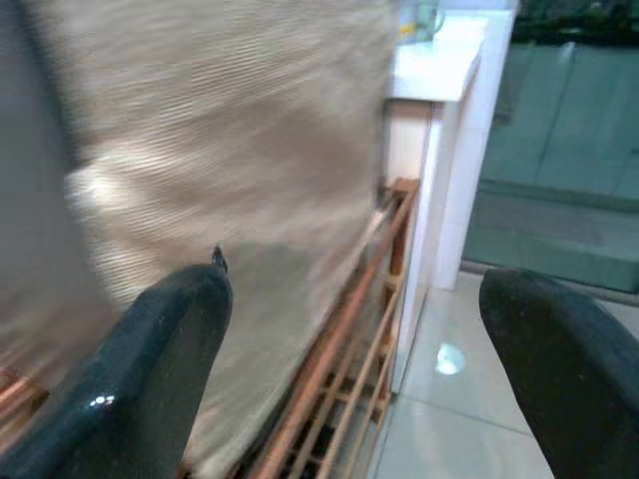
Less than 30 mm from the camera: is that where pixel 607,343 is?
No.
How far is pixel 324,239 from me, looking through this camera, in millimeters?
350 mm.
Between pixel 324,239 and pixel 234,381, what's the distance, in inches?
5.6 in.
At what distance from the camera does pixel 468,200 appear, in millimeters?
1045 mm.
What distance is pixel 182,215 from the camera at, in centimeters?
18.0 cm.
